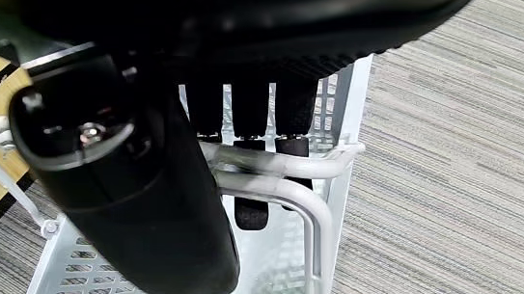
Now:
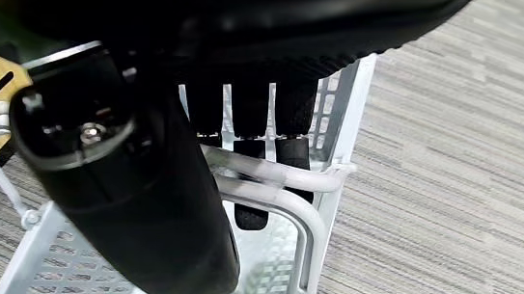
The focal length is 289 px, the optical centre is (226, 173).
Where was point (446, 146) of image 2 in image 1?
[496, 162]
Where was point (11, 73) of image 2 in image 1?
hidden
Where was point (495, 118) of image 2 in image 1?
out of view
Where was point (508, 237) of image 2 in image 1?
out of view
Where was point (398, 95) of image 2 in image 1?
[444, 106]
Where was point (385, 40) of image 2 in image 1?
on the gripper
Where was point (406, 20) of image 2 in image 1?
on the gripper
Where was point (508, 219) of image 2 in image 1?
out of view
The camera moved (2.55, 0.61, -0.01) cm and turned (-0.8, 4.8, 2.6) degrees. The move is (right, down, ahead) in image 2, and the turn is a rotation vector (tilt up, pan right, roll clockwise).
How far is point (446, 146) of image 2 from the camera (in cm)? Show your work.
Match in image 1: (496, 162)
Lens distortion: small
Without the rotation = (496, 162) rotated by (0.8, -4.8, -2.6) degrees = (453, 148)
Parallax in x = 453 - 446 = 7 px, too small to triangulate
Depth ≈ 85.4 cm
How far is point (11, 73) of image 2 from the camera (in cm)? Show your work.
Match in image 1: hidden, so can't triangulate
Depth ≈ 55.8 cm
